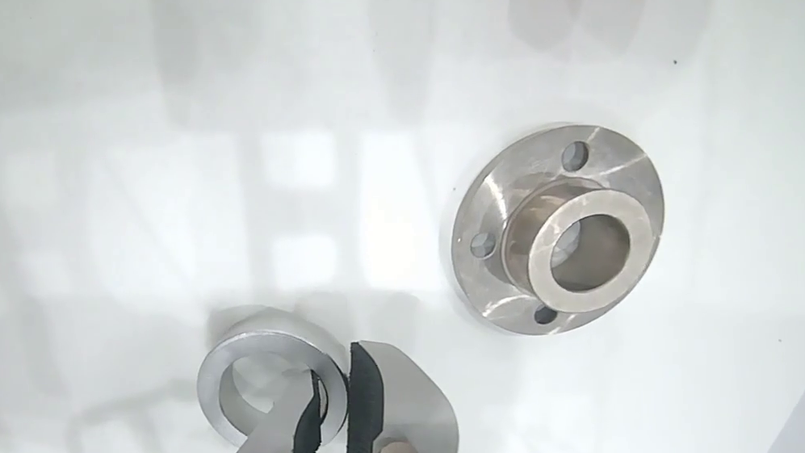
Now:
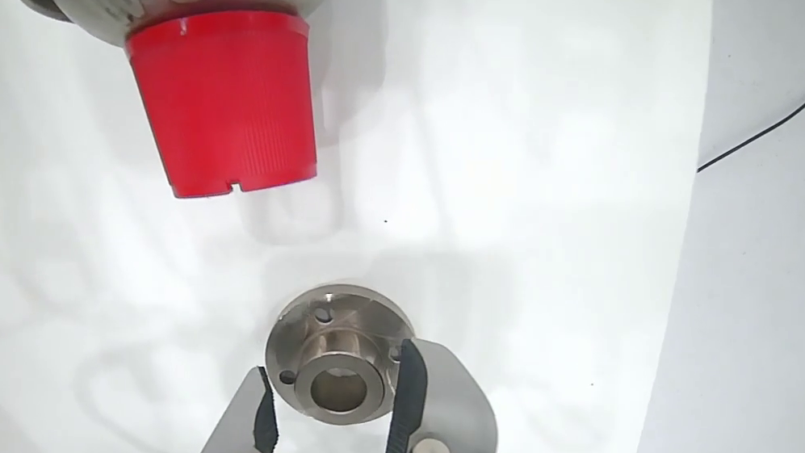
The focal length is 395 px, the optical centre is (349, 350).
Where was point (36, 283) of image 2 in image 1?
[163, 45]
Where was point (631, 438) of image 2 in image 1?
[776, 416]
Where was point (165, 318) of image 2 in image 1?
[329, 140]
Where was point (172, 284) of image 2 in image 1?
[360, 91]
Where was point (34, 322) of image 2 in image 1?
[132, 108]
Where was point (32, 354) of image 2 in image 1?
[107, 159]
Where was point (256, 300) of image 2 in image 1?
[461, 141]
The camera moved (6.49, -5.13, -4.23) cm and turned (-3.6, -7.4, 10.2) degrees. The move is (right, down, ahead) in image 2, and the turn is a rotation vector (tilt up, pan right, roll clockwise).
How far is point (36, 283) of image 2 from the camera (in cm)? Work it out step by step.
In image 1: (163, 45)
Lens distortion: too large to triangulate
Depth by eye ~ 14.0 cm
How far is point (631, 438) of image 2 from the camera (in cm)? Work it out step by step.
In image 1: (776, 416)
Lens distortion: too large to triangulate
Depth by eye ~ 16.0 cm
